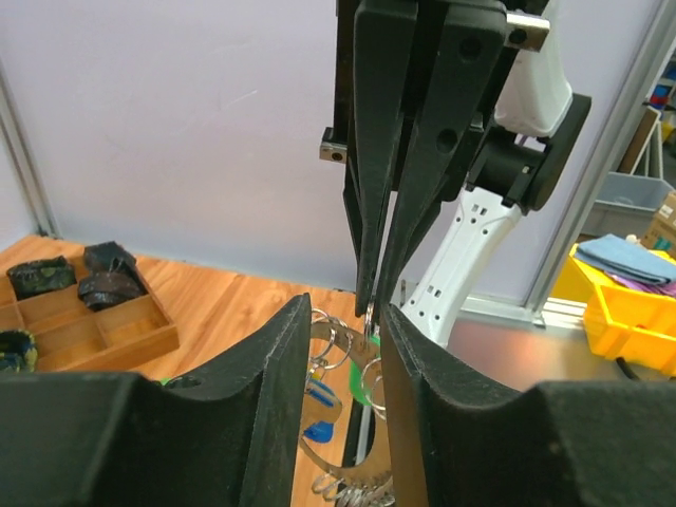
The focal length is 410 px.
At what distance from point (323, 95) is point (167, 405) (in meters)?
0.68

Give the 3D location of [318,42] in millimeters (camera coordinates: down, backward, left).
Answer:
(-323, -618, 39)

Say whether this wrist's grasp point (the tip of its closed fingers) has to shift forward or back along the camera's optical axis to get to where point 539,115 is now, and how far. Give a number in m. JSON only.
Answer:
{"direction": "forward", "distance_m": 0.243}

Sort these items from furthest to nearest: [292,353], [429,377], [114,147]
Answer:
[114,147]
[292,353]
[429,377]

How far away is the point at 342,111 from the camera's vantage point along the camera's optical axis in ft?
0.65

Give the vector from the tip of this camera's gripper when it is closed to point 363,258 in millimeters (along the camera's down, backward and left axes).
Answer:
(-18, -24, -9)

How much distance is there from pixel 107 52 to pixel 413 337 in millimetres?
784

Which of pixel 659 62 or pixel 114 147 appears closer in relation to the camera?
pixel 659 62

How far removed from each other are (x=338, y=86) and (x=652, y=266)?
1249 millimetres

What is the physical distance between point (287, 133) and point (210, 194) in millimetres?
202

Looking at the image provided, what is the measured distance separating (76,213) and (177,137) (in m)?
0.32

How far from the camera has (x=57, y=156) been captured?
790 mm

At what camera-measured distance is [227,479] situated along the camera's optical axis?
6.1 centimetres

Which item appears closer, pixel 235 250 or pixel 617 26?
pixel 617 26

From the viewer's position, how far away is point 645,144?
11.386ft

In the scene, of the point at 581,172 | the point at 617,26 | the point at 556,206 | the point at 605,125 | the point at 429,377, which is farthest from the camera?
the point at 556,206

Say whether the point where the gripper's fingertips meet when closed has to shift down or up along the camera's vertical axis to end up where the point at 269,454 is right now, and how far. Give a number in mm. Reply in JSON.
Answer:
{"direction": "down", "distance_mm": 19}

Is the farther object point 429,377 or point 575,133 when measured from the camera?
point 575,133

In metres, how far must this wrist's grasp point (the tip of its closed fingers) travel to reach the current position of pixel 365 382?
0.05

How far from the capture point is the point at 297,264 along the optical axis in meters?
0.84

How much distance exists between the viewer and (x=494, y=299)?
2.649ft

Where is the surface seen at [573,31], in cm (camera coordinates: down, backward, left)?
(-30.9, -55.7, -31.3)

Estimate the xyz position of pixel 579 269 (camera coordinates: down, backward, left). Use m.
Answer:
(0.035, -1.130, -0.648)

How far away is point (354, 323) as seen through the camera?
2.349 feet

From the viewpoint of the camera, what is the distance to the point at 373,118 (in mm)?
160

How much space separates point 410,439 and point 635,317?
2.796 feet

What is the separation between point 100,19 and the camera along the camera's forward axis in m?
0.64
